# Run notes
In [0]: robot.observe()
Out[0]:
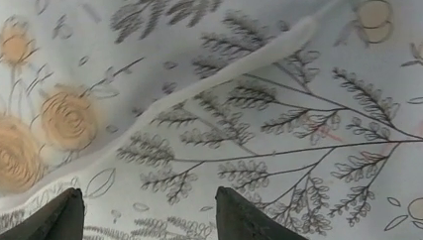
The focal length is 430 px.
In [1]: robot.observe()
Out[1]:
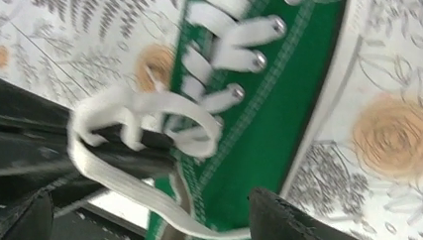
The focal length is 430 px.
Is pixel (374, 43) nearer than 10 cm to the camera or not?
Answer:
nope
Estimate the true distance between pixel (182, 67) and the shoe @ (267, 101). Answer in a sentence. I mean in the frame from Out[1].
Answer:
Pixel (182, 67) and the shoe @ (267, 101) are 4.6 cm apart.
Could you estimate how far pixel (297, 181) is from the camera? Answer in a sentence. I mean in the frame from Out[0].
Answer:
From the lens, pixel (297, 181) is about 16.5 cm away.
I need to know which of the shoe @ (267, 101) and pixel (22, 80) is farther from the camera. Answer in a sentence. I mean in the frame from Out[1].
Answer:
Of the shoe @ (267, 101) and pixel (22, 80), the one with the larger depth is pixel (22, 80).
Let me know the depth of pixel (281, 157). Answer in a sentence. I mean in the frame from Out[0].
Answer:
Pixel (281, 157) sits 16.3 cm from the camera.
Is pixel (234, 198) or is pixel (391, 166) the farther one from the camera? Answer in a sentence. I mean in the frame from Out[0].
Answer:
Of pixel (234, 198) and pixel (391, 166), the more remote from the camera is pixel (391, 166).
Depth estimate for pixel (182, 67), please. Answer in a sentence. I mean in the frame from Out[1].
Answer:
The z-distance from the camera to pixel (182, 67) is 21.9 cm.
